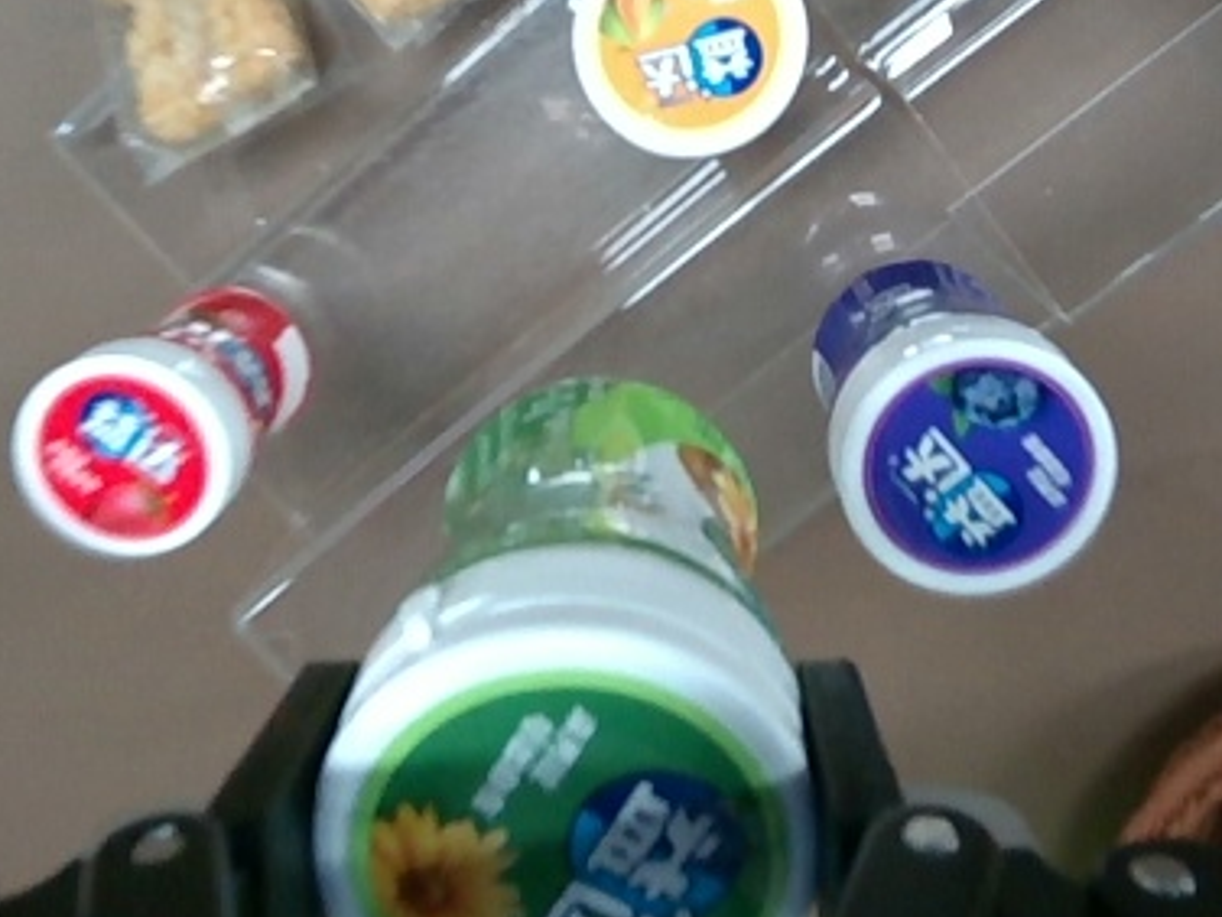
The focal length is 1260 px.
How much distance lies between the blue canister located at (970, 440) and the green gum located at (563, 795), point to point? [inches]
roughly 5 inches
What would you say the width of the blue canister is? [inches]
roughly 2 inches
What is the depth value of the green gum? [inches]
roughly 5 inches
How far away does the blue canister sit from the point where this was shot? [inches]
roughly 10 inches
